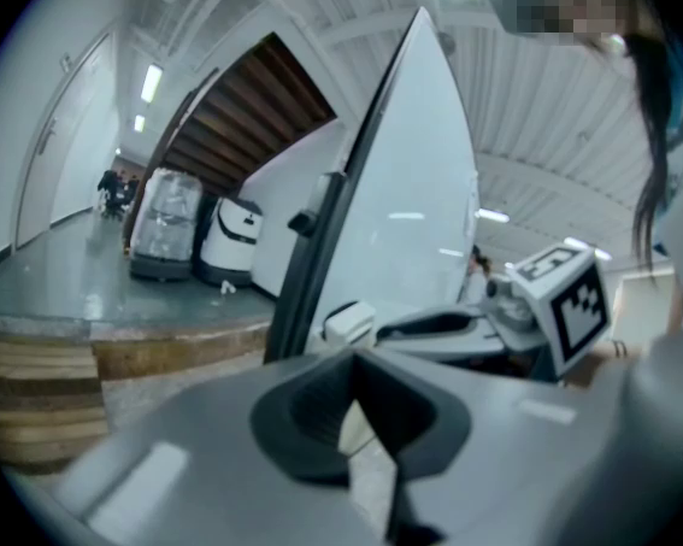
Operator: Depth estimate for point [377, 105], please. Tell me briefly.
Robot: 174 mm.
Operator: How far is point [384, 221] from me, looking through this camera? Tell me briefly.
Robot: About 250 mm.
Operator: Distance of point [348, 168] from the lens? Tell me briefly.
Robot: Around 179 mm.
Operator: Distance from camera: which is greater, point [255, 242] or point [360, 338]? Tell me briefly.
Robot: Probably point [255, 242].
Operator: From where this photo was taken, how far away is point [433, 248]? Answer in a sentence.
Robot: The depth is 442 mm.
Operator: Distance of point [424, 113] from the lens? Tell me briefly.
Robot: 254 mm or so.
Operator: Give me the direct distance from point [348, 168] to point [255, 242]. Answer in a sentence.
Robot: I get 2513 mm.
